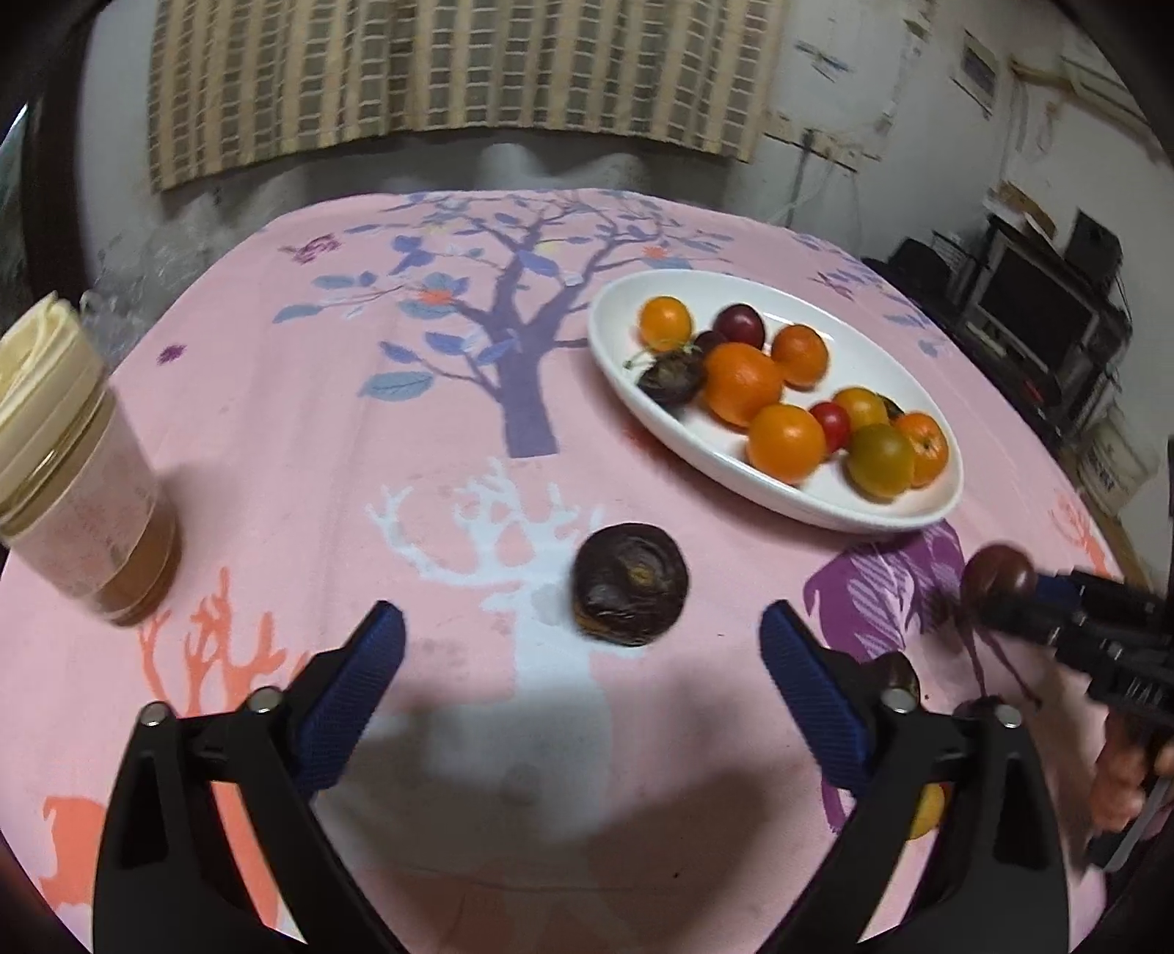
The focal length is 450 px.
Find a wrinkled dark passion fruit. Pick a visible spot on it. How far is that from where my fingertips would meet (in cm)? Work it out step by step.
Where the fingertips would meet: pixel (579, 600), depth ≈ 13.1 cm
Wrinkled dark passion fruit: pixel (629, 595), depth ≈ 14.5 cm
Forward = object depth - fingertip depth = 14.5 - 13.1 = 1.4 cm
Right of the fingertips ≈ 1.7 cm
Down from the fingertips ≈ 0.2 cm
Total distance = √(forward² + right² + down²) = √(1.4² + 1.7² + 0.2²) = 2.2 cm
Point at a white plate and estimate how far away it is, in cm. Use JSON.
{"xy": [749, 470], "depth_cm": 16.5}
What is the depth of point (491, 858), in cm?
9.6
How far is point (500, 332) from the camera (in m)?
0.277
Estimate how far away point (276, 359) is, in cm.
23.2
